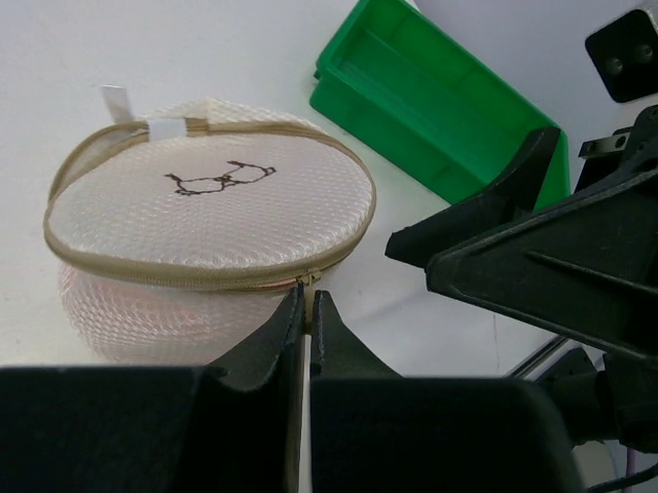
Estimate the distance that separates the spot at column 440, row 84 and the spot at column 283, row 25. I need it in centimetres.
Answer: ~25.4 cm
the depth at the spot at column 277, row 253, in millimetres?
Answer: ~159 mm
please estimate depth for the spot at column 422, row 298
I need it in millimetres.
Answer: ~414 mm
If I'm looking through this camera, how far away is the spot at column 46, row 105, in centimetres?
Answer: ~31.5 cm
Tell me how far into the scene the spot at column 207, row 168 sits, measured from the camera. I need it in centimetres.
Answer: ~19.1 cm
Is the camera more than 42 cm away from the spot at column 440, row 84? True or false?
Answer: true
